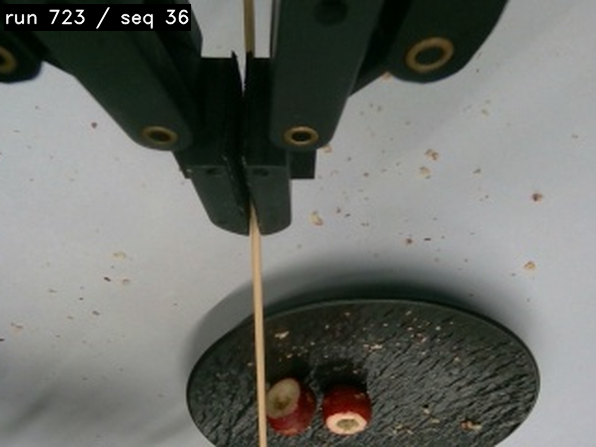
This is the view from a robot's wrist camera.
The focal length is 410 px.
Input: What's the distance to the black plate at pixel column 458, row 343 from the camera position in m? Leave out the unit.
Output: 0.217
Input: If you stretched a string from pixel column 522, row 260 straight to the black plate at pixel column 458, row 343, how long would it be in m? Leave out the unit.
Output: 0.055
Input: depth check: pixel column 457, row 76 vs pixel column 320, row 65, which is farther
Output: pixel column 457, row 76
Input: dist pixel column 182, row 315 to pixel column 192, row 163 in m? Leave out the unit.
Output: 0.174
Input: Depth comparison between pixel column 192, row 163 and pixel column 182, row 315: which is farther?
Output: pixel column 182, row 315
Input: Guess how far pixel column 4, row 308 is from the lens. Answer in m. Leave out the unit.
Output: 0.226
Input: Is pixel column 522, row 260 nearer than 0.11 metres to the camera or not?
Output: Nope.
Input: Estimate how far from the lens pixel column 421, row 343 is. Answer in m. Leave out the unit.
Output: 0.222
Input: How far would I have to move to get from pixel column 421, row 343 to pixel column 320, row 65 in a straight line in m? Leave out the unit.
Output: 0.199
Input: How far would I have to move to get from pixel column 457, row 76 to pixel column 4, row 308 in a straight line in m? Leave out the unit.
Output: 0.258
